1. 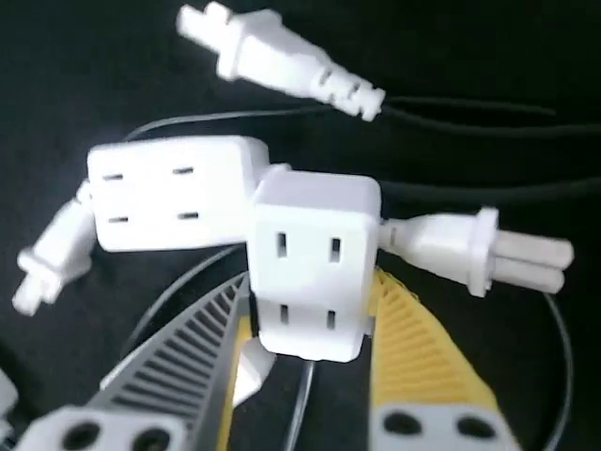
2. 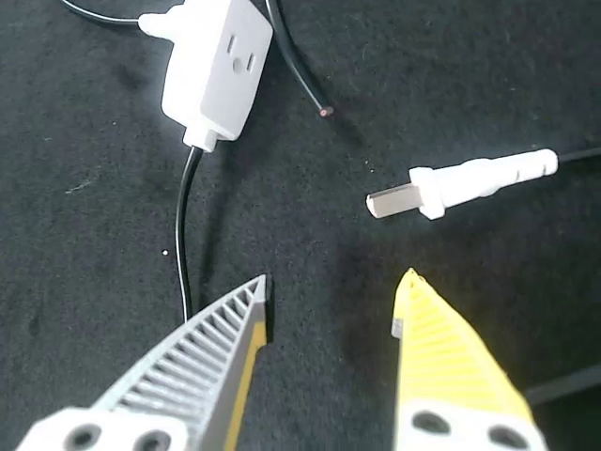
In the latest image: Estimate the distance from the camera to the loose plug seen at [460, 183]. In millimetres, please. Depth: 127 mm.
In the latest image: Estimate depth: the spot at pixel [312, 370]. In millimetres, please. The camera is 147 mm from the spot at pixel [312, 370].
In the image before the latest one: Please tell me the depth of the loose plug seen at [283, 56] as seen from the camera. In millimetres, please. Looks like 105 mm.
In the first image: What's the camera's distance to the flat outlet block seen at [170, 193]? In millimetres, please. Looks like 113 mm.
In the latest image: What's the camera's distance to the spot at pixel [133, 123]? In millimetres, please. Looks like 192 mm.
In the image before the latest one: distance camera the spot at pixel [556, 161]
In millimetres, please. Estimated at 108 mm.
